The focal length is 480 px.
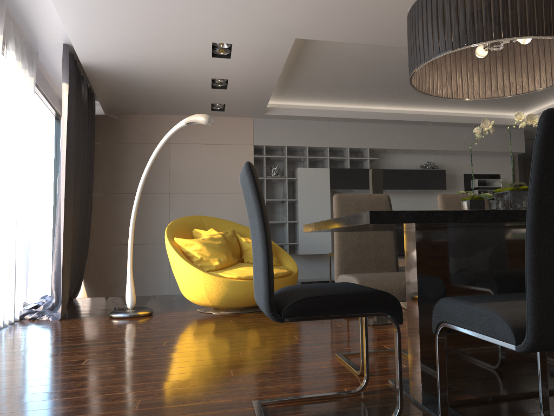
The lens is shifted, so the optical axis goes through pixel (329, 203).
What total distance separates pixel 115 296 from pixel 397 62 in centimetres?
474

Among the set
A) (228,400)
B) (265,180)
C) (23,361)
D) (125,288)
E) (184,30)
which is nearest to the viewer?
(228,400)

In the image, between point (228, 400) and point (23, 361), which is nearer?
point (228, 400)

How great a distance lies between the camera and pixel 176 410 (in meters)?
1.94

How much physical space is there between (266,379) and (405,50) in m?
3.88

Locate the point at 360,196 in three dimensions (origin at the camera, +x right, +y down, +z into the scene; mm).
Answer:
(193, -39, 2940)

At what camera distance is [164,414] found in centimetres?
190

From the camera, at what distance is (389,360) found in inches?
105

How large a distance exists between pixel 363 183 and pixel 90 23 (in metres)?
4.35

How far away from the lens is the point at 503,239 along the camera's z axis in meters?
2.05

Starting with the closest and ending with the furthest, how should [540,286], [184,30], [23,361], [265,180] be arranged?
1. [540,286]
2. [23,361]
3. [184,30]
4. [265,180]

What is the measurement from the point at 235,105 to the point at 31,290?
322 cm

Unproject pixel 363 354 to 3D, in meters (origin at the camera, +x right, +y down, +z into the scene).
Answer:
(0.17, 0.74, 2.33)

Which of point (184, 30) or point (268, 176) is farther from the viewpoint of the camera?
point (268, 176)

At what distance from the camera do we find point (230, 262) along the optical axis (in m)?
4.79

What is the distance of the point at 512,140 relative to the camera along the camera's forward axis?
7988 mm

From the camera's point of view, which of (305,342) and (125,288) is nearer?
(305,342)

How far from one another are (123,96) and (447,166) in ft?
16.8

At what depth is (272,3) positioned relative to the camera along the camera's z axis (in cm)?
365

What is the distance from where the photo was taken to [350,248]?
9.31ft

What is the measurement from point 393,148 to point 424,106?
0.79m

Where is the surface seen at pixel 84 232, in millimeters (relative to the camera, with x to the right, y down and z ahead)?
(-3075, 368, 5967)

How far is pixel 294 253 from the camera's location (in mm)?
7291
